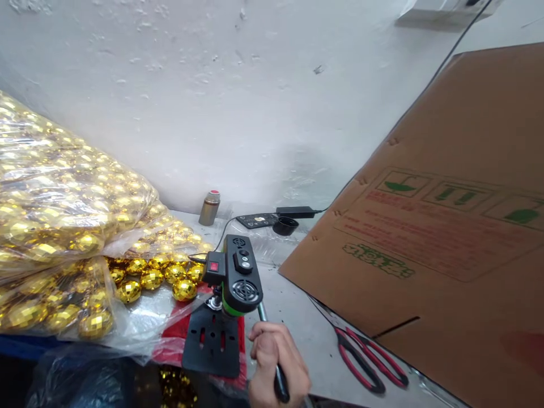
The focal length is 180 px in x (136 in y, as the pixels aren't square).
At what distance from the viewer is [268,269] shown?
0.60 metres

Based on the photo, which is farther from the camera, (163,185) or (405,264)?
(163,185)

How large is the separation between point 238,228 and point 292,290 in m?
0.26

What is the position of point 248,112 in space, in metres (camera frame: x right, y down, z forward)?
(-0.080, -0.414, 0.620)

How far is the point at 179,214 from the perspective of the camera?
0.73 meters

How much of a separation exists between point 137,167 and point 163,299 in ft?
2.20

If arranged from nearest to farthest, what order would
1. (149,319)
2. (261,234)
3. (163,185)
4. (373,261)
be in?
(149,319), (373,261), (261,234), (163,185)

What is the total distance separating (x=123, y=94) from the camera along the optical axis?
18.75 inches

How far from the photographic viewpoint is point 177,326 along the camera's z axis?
0.32 metres

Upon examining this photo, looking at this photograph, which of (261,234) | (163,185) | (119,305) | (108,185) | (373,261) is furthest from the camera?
(163,185)

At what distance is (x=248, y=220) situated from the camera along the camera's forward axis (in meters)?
0.59

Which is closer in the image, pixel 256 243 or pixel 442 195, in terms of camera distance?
pixel 442 195

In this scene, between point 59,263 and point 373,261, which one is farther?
point 373,261

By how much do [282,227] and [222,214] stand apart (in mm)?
324

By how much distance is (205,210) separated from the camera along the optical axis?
26.03 inches

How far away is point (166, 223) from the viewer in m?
0.51

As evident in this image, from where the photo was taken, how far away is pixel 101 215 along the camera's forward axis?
249mm

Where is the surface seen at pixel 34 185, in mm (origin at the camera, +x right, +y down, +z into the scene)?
(-446, -49, 205)

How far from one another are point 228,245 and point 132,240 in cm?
21.3

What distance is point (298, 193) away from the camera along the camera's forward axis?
871 millimetres

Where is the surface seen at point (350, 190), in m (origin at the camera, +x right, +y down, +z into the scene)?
(0.150, -0.037, 0.459)

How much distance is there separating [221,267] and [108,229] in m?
0.23

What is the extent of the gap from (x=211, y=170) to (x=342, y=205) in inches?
18.70
